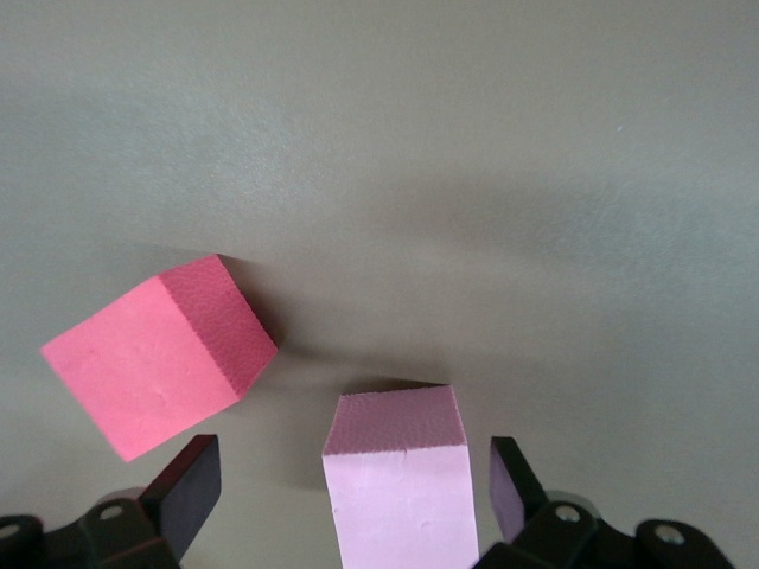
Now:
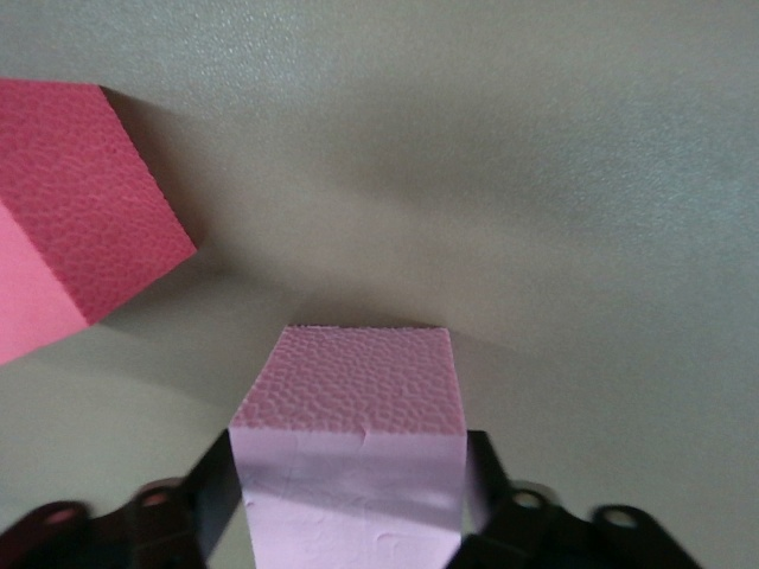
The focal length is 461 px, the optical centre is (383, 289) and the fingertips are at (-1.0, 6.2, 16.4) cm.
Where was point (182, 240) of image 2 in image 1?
[269, 343]
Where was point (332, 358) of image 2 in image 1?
[377, 411]
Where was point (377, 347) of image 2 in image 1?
[405, 401]
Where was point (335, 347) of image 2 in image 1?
[377, 404]
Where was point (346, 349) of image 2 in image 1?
[385, 404]
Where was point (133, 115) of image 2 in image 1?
[236, 268]
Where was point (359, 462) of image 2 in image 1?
[403, 471]
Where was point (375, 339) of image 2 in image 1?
[403, 397]
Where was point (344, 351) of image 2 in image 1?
[384, 406]
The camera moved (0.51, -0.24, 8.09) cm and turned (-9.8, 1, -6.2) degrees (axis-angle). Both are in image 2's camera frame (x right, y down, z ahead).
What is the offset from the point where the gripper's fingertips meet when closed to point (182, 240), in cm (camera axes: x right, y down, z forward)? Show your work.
In image 1: (269, 343)
Lens distortion: small
Without the rotation = (269, 343) rotated by (9.8, -1, 6.2) degrees = (260, 251)
Shift in x = 260 − 182 = 78 px
Pixels from centre = 260 − 383 = -123 px
Depth = (focal length × move right − pixels from centre × move ahead) ÷ shift = (461 × 0.51 − (-123) × 8.09) ÷ 78 = (235.11 − (-995.07)) ÷ 78 = 1230.18 ÷ 78 = 15.8 cm
Right of the camera = (x − centre x) × depth ÷ focal length = (182 − 383) × 15.8 ÷ 461 = -6.9 cm
Down from the camera = (y − centre y) × depth ÷ focal length = (240 − 289) × 15.8 ÷ 461 = -1.7 cm
From the fingertips = (right, down, depth) − fingertips = (-6.9, -1.7, 15.8) − (-1.0, 6.2, 16.4) = (-5.9, -7.9, -0.6) cm
Would closing now pinch that exact spot? no
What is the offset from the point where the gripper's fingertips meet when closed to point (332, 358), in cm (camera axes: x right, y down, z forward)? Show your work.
In image 1: (377, 411)
Lens distortion: small
Without the rotation = (377, 411) rotated by (9.8, -1, 6.2) degrees = (361, 328)
Shift in y = 328 − 358 = -30 px
Pixels from centre = 328 − 289 = 39 px
Depth = (focal length × move down − pixels from centre × move ahead) ÷ shift = (461 × (-0.24) − 39 × 8.09) ÷ (-30) = (-110.64 − 315.51) ÷ (-30) = -426.15 ÷ (-30) = 14.2 cm
Right of the camera = (x − centre x) × depth ÷ focal length = (332 − 383) × 14.2 ÷ 461 = -1.6 cm
Down from the camera = (y − centre y) × depth ÷ focal length = (358 − 289) × 14.2 ÷ 461 = 2.1 cm
From the fingertips = (right, down, depth) − fingertips = (-1.6, 2.1, 14.2) − (-1.0, 6.2, 16.4) = (-0.6, -4.1, -2.2) cm
Would closing now pinch that exact spot? no
